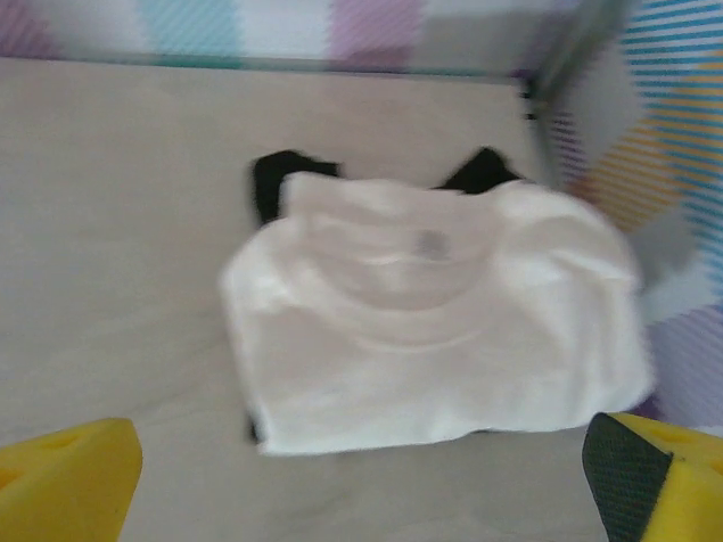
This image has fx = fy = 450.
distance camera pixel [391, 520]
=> 0.318 m
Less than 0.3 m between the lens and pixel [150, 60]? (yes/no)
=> no
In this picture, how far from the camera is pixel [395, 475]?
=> 0.329 m
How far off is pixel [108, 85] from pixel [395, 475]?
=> 0.430 m
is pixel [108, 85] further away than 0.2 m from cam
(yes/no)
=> yes
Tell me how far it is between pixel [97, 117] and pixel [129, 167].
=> 0.064 m
